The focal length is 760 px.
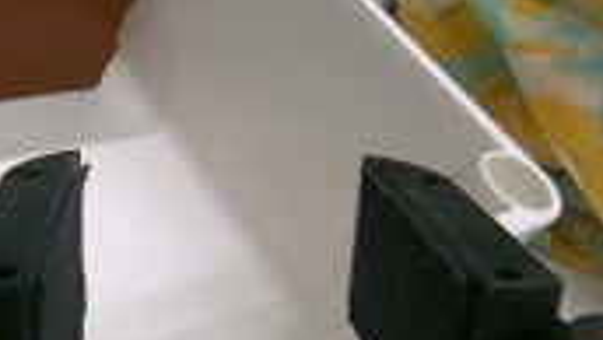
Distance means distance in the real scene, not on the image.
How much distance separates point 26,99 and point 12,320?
0.173 meters

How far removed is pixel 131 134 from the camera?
24.3 cm

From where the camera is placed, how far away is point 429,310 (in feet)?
0.292

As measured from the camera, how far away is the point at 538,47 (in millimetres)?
257

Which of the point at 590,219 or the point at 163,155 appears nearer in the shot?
the point at 163,155

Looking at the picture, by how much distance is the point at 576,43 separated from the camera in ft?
0.841

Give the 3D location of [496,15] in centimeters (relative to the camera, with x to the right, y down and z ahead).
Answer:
(6.1, -4.9, 26.4)

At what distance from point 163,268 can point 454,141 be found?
8.6 centimetres

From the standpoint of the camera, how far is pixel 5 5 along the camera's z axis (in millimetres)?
198

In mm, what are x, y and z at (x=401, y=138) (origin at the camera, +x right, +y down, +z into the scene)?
(23, -7, 192)

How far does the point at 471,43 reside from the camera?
0.914 feet

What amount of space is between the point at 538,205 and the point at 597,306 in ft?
0.481

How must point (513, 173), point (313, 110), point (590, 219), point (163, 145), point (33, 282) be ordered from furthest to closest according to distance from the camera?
point (590, 219), point (163, 145), point (313, 110), point (513, 173), point (33, 282)

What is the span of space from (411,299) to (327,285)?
12.2 cm

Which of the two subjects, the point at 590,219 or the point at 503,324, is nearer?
the point at 503,324

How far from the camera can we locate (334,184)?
20.8cm

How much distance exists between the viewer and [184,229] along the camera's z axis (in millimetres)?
226
